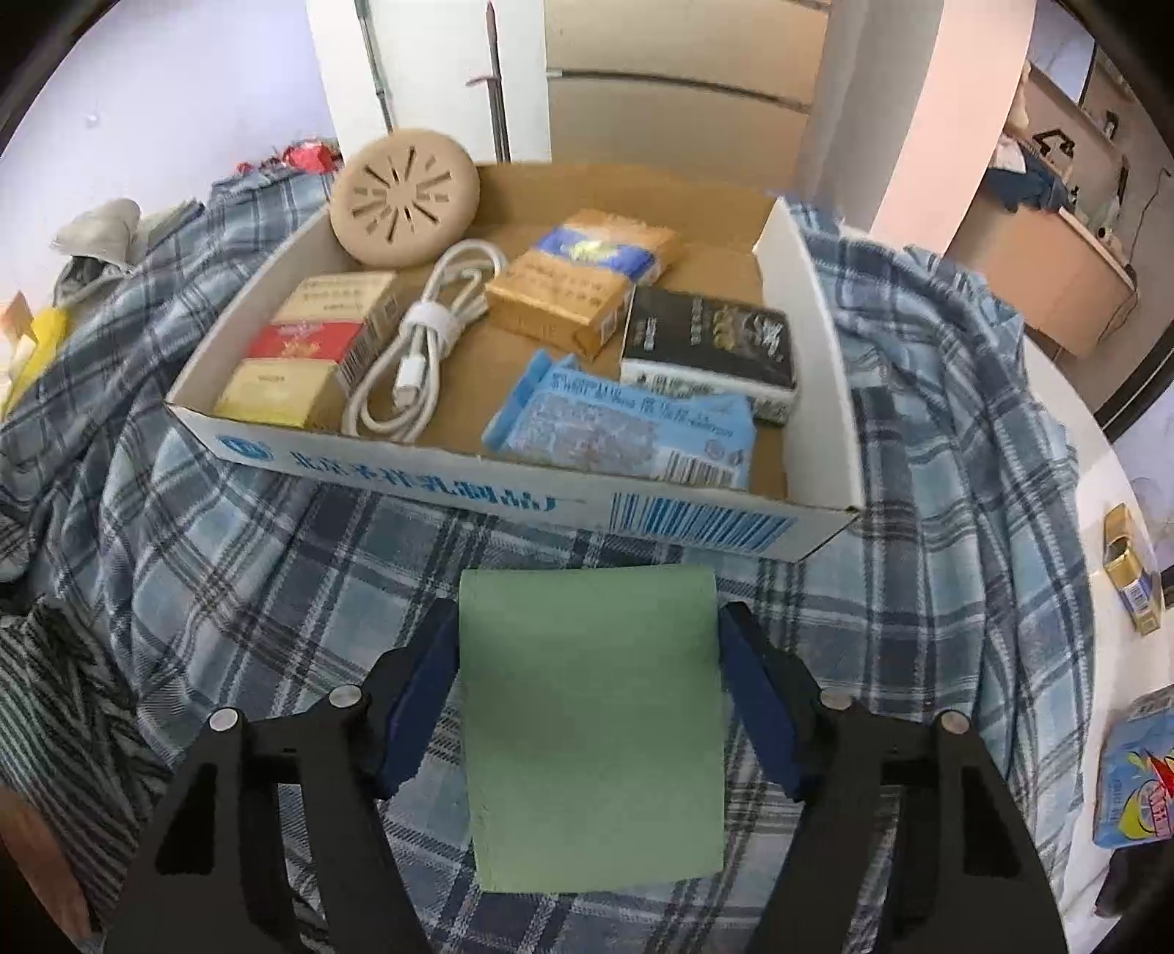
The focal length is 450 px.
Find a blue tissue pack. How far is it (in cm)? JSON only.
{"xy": [624, 425], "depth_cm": 12.4}
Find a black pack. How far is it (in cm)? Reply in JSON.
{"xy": [705, 345], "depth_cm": 15.0}
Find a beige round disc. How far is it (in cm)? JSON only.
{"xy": [404, 194], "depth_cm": 18.3}
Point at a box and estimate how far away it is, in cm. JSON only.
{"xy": [514, 492], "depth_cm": 11.9}
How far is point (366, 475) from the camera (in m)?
0.13
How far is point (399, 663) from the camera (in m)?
0.09
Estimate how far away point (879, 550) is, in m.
0.14
